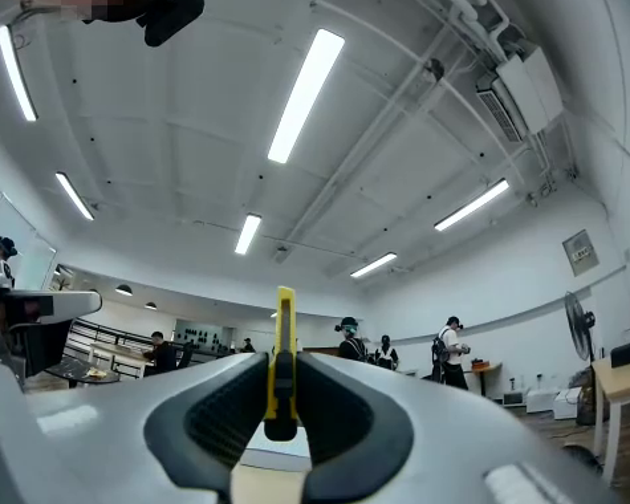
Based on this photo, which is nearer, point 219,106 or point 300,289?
point 219,106

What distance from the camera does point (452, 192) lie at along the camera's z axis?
310.0cm

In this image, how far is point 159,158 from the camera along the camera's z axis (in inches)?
92.72

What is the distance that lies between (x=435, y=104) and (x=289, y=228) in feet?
10.74

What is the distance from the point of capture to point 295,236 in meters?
4.28

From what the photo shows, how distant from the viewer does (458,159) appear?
8.354ft

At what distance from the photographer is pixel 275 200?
350.0cm

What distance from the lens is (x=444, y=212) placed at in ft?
11.56

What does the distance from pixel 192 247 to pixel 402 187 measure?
449.3 centimetres

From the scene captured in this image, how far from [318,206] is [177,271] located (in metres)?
3.37

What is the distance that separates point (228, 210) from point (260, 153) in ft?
5.09

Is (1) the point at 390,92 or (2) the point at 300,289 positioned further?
(2) the point at 300,289

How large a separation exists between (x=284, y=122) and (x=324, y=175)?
61.06 inches

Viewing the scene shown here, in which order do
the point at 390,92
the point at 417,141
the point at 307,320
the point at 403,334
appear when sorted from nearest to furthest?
1. the point at 390,92
2. the point at 417,141
3. the point at 403,334
4. the point at 307,320

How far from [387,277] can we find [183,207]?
542.4 cm

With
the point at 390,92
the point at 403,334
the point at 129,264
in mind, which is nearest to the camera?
the point at 390,92

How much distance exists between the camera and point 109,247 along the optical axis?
3091mm

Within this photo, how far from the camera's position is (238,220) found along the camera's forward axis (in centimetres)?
400.2

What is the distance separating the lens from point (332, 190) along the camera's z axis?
3.19 m

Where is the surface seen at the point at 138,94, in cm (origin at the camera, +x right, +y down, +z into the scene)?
(-215.2, -206.0, 154.2)

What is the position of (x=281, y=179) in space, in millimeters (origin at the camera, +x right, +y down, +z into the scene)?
(-514, -1170, 3084)

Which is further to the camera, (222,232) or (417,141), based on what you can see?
(222,232)

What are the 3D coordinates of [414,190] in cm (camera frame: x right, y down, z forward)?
(165.2, -100.0, 313.3)
